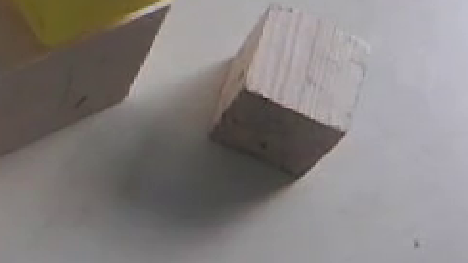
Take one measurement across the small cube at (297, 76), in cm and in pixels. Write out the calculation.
Real size ≈ 6.6 cm
Opposite edges: (261, 159), (322, 22)
Size in the image = √((322 − 261)² + (159 − 22)²) = 150 px
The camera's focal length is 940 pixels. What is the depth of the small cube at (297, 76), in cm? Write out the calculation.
Distance from the camera = focal length × real size ÷ size in the image = 940 × 6.6 ÷ 150 = 41.4 cm
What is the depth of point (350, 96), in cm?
40.5
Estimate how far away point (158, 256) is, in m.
0.41
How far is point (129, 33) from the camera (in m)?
0.37
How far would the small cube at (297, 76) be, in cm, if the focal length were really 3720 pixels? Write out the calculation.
Distance from the camera = focal length × real size ÷ size in the image = 3720 × 6.6 ÷ 150 = 163.7 cm
